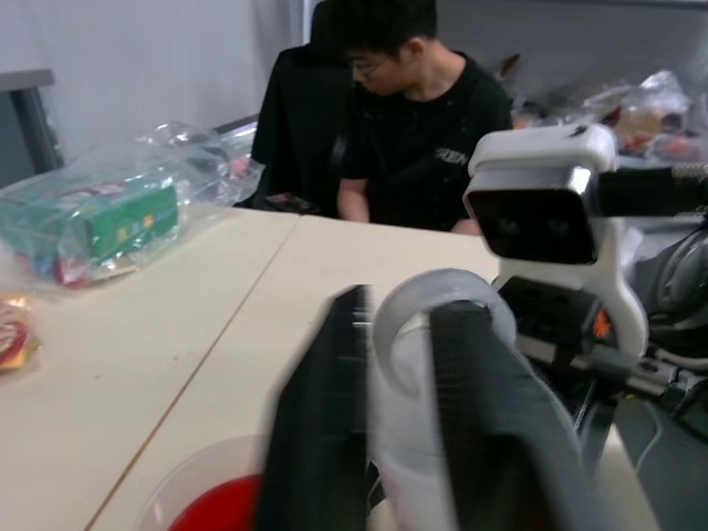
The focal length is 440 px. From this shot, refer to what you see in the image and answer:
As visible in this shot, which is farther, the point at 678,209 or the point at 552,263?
the point at 552,263

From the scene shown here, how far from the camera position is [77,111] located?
0.850 meters

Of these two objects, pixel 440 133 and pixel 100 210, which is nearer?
pixel 100 210

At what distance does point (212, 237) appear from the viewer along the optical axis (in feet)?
2.073

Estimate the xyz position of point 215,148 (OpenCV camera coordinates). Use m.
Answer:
(-0.221, -0.186, 0.675)

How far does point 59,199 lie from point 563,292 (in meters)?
0.520

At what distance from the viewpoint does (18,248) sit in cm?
47.5

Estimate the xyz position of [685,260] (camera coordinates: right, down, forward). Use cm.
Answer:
(17.4, -0.4, 22.7)

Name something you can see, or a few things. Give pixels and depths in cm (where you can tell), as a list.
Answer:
- person (415, 122): 90.4 cm
- white plunger ring (412, 300)

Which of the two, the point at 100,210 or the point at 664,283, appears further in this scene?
the point at 100,210

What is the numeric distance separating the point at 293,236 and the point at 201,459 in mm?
462

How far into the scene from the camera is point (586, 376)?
0.484 ft

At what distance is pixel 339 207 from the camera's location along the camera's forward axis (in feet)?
3.349

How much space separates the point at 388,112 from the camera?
0.911m

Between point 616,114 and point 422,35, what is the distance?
1.002 meters

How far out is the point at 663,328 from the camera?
0.850 feet

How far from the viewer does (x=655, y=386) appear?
0.132 meters

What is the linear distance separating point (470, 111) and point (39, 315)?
802 mm
